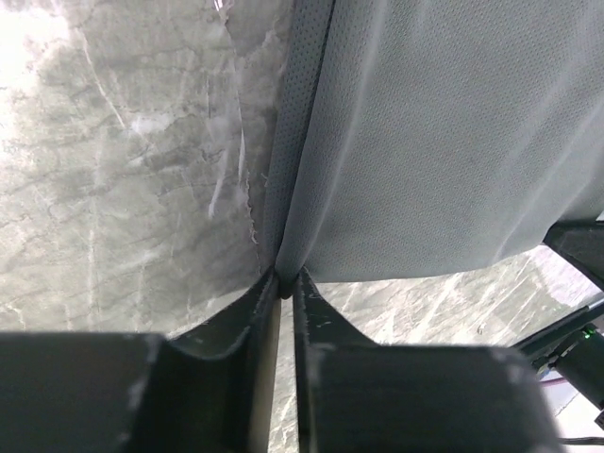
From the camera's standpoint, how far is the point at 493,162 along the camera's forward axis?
0.162 meters

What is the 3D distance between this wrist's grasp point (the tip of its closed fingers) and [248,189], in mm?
42

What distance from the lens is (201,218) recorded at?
122 mm

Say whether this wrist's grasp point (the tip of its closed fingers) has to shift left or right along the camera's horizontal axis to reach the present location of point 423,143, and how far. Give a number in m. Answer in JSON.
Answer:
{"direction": "right", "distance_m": 0.053}

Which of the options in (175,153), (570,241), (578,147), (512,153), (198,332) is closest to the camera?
(198,332)

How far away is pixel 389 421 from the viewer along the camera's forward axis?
0.097 ft

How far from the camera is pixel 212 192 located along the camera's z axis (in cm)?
11.8

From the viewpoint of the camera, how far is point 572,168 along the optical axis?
19.5 centimetres

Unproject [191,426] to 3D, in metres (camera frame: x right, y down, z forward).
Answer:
(-0.016, 0.028, 0.052)

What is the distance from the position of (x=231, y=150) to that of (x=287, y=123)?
0.062ft

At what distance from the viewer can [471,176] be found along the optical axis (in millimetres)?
161

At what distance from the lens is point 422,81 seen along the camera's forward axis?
0.401 ft

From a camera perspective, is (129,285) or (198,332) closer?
(198,332)

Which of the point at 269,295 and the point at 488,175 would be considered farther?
the point at 488,175

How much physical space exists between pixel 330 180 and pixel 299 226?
0.020 metres

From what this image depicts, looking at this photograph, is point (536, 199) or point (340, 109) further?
point (536, 199)

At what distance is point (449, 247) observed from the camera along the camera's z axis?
7.41 inches

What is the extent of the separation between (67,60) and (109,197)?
3.7 centimetres

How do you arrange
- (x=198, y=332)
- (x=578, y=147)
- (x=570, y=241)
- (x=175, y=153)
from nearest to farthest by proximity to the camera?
(x=198, y=332) → (x=175, y=153) → (x=578, y=147) → (x=570, y=241)

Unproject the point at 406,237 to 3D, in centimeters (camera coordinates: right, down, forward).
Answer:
(4.8, 0.4, 16.8)

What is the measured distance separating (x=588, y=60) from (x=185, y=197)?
6.51 inches

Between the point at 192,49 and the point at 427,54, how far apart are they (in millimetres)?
73

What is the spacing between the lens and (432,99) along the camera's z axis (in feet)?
0.423

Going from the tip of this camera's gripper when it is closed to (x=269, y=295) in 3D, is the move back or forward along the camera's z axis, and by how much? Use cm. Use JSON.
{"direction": "back", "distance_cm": 2.9}

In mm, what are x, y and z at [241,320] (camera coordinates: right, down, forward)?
(-14, 22, 90)

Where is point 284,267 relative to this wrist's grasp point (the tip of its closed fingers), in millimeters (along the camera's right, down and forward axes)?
(0, -3, -7)
